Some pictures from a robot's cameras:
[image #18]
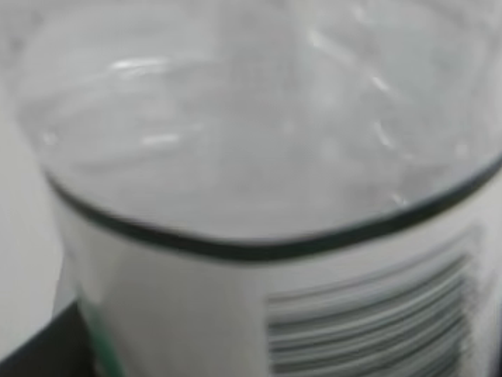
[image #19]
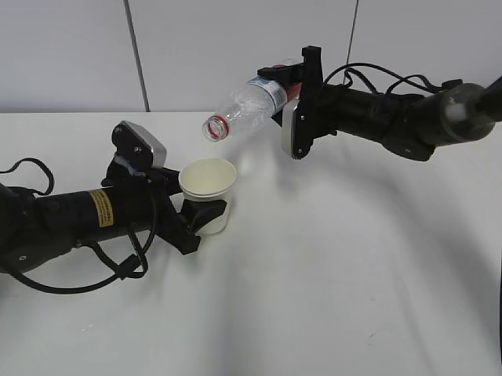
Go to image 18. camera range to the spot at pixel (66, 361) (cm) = 8.5
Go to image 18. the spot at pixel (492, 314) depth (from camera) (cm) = 9.5
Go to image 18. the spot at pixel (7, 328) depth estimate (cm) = 30.6
